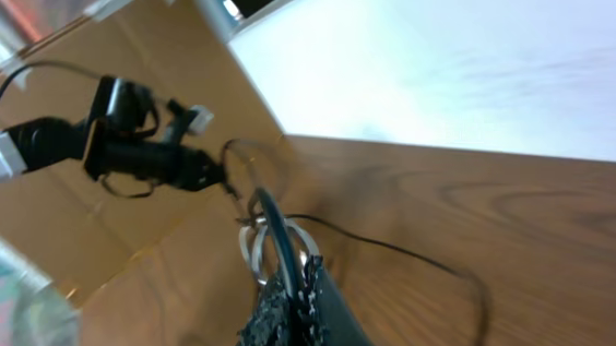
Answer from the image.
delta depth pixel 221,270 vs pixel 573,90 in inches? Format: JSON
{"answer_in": 11.4}
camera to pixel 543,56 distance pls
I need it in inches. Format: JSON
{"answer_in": 17.4}
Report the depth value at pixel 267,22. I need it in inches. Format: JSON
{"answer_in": 33.5}
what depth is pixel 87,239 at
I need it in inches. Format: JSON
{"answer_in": 37.5}
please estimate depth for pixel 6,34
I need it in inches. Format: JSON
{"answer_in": 32.1}
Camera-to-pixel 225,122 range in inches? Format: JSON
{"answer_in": 43.7}
